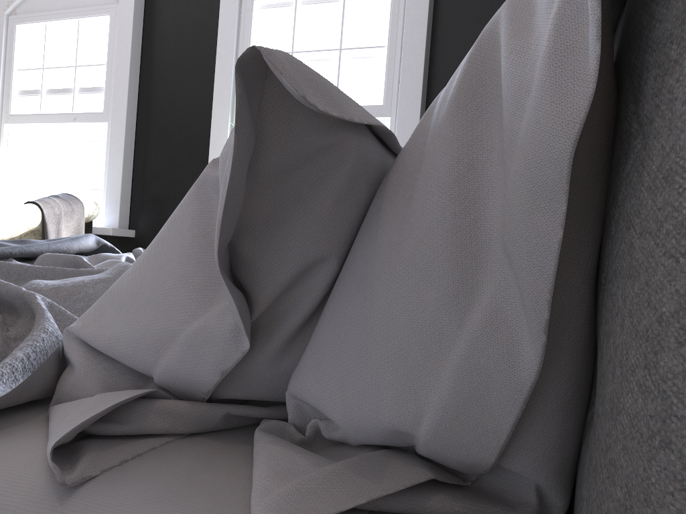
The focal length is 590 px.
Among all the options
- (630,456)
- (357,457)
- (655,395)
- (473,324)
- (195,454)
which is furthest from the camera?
(195,454)

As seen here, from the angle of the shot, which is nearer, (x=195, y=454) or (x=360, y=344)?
(x=360, y=344)

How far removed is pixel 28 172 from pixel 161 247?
6164 millimetres

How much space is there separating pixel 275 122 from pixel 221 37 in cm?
498

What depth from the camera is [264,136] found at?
1.83 feet

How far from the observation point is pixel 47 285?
1162 mm

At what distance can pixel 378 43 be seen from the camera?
460 cm

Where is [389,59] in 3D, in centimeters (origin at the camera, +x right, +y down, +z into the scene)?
(36, -160, 454)

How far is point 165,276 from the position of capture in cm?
69

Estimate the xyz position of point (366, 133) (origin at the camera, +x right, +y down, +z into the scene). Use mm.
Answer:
(25, -143, 627)

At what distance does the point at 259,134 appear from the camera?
0.56 meters

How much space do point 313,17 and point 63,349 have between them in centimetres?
457

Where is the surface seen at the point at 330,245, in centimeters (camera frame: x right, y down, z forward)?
(-1, -2, 62)

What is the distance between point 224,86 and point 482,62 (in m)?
4.88

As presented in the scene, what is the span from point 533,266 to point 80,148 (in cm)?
612

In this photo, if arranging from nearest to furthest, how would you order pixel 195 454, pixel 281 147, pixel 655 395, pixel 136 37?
pixel 655 395 → pixel 281 147 → pixel 195 454 → pixel 136 37

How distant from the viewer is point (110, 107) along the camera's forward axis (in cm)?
555

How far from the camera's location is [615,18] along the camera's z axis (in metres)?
0.53

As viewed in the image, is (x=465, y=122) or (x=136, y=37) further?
(x=136, y=37)

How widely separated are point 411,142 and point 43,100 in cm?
631

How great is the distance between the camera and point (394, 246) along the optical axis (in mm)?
548

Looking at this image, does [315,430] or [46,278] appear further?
[46,278]

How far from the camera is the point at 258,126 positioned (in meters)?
0.55
